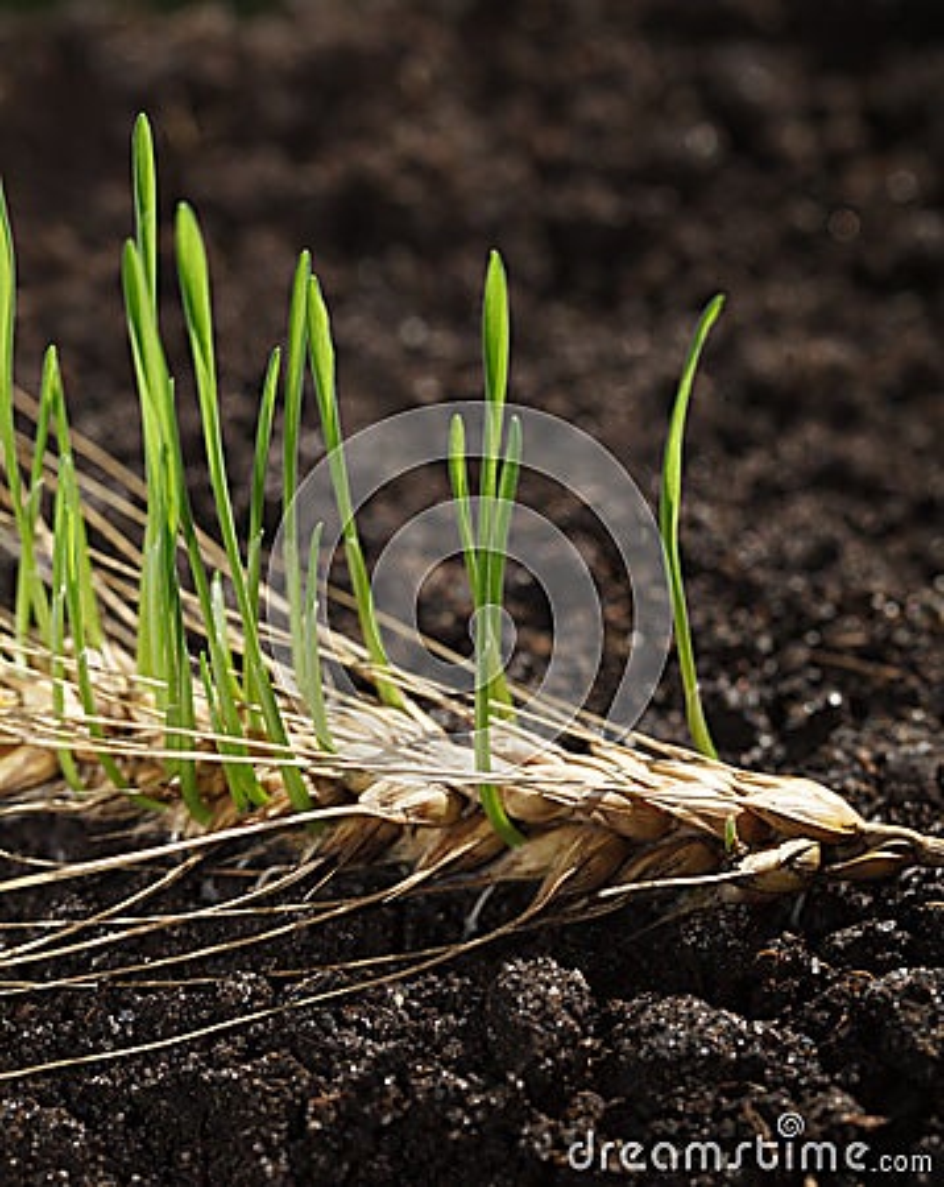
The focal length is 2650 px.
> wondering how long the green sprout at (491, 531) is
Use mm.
Roughly 41 millimetres
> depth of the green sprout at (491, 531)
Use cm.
Roughly 18.9 centimetres
